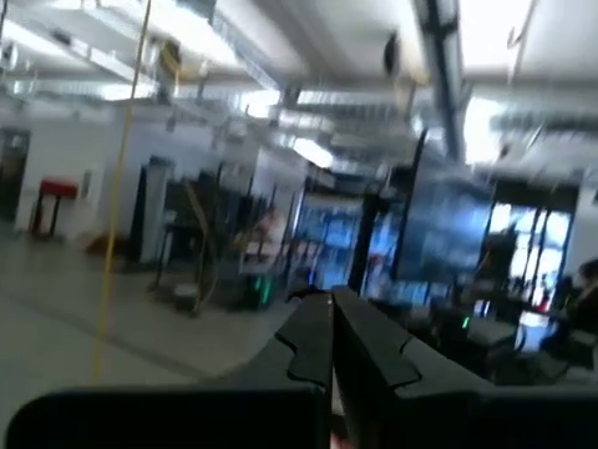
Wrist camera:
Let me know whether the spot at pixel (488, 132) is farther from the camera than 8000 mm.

No.

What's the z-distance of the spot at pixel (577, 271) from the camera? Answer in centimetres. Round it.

410 cm.

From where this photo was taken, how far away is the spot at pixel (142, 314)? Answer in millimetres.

4018 mm.

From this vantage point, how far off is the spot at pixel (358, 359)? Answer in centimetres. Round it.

8 cm.

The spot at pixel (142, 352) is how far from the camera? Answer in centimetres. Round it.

317 cm.

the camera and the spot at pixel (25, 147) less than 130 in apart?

No.

